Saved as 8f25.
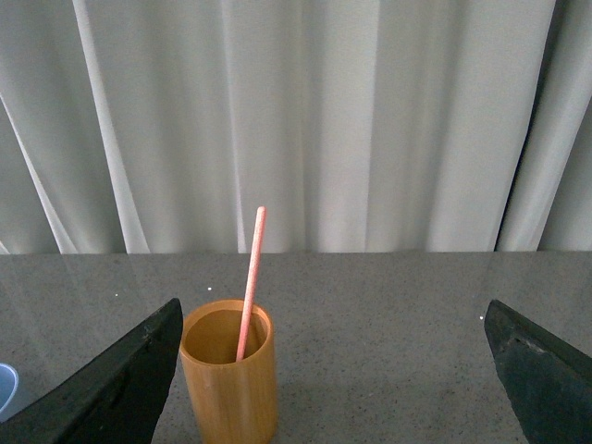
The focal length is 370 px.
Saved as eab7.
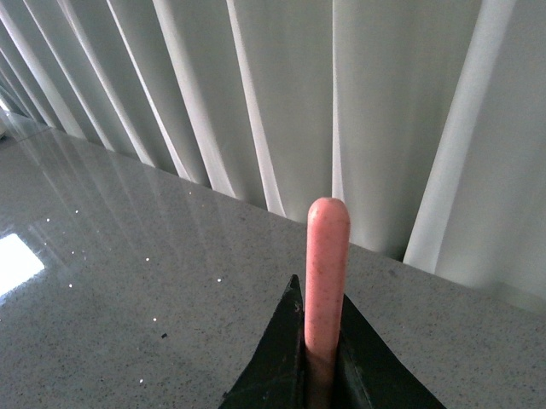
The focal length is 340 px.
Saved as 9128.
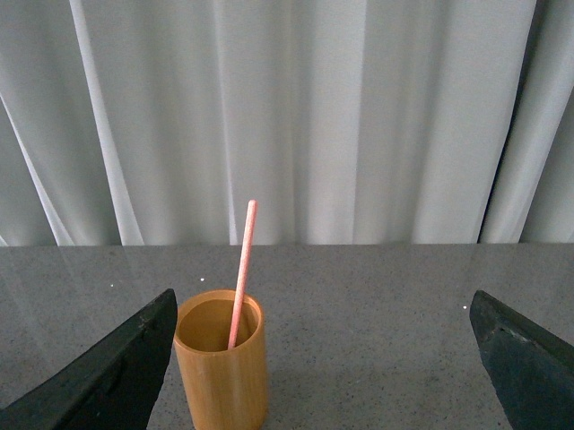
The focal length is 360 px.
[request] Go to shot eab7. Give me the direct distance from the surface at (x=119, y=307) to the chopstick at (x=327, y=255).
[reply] About 21.0 inches apart.
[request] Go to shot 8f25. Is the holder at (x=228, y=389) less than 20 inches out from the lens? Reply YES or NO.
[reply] YES.
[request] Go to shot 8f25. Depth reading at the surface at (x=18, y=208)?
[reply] The surface at (x=18, y=208) sits about 25.2 inches away.
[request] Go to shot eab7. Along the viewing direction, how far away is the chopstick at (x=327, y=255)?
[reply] Maybe 2.6 inches.
